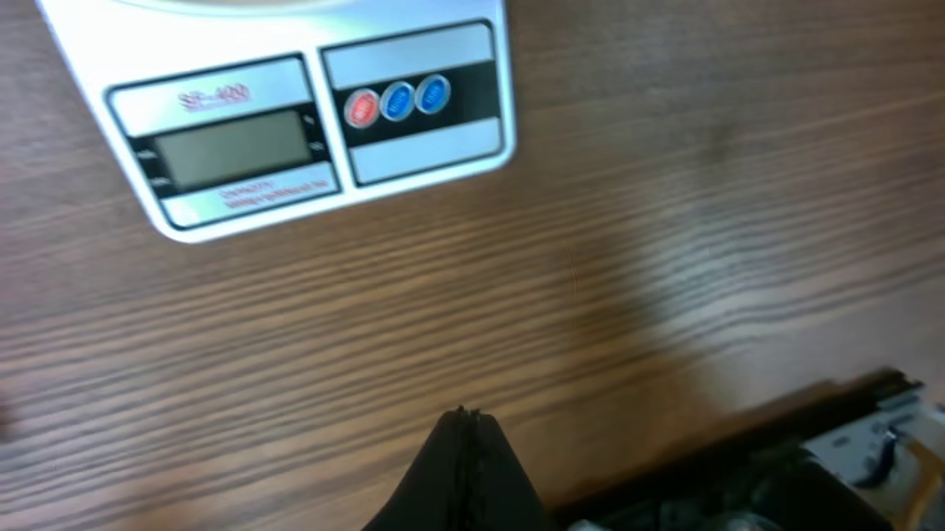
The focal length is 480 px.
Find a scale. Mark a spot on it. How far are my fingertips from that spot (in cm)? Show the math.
Where the fingertips would meet: at (469, 436), depth ≈ 9.5 cm
Scale: at (319, 133), depth ≈ 18.7 cm
Ahead = object depth - fingertip depth = 18.7 - 9.5 = 9.2 cm
Right of the fingertips ≈ -5.9 cm
Down from the fingertips ≈ -8.6 cm
Straight-line distance = sqrt(ahead^2 + right^2 + down^2) = sqrt(9.2^2 + (-5.9)^2 + (-8.6)^2) = 13.9 cm
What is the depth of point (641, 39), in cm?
22.8
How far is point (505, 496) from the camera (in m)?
0.062
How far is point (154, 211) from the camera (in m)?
0.182
